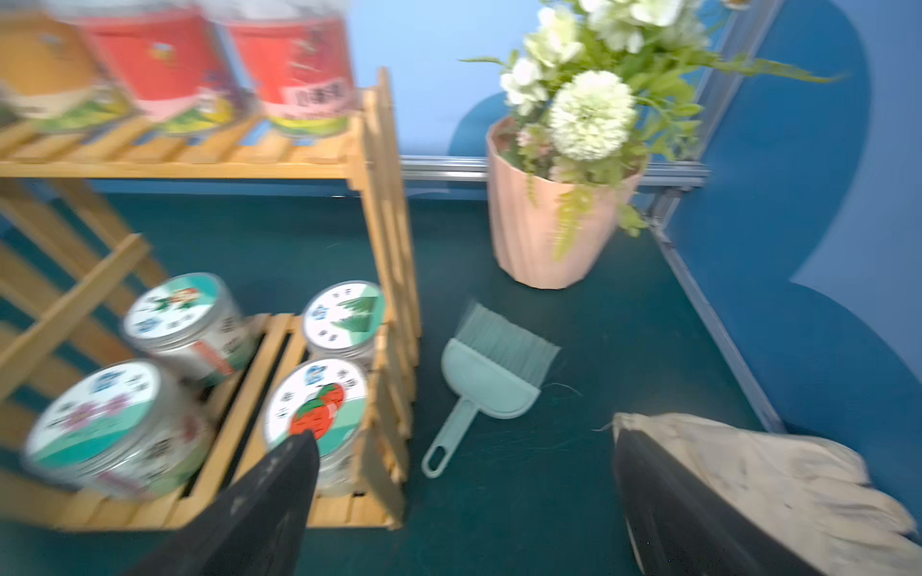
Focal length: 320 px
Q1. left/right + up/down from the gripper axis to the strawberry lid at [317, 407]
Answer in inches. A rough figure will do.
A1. It's 5 inches left and 5 inches down in the gripper's frame.

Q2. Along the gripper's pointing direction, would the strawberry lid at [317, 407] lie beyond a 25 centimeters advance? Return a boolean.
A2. false

